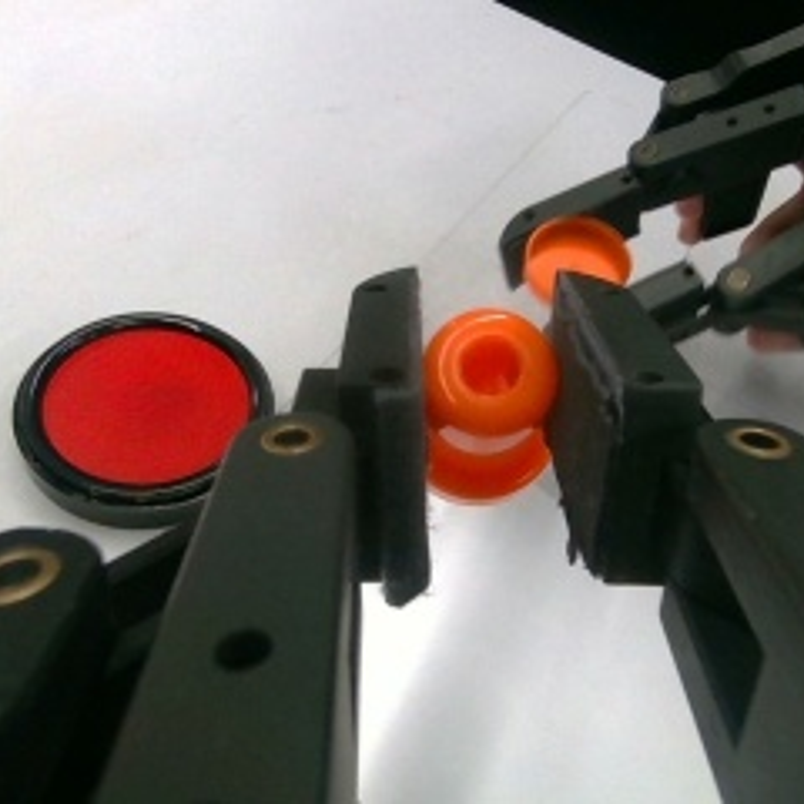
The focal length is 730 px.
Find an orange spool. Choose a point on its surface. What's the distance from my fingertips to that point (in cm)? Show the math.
Where the fingertips would meet: pixel (467, 370), depth ≈ 10.8 cm
Orange spool: pixel (490, 363), depth ≈ 10.6 cm
Forward = object depth - fingertip depth = 10.6 - 10.8 = -0.2 cm
Right of the fingertips ≈ 0.3 cm
Down from the fingertips ≈ -0.1 cm
Total distance = √(forward² + right² + down²) = √((-0.2)² + 0.3² + (-0.1)²) = 0.4 cm
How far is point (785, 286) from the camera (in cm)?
17.3
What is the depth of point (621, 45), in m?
0.529
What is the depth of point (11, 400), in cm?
20.7
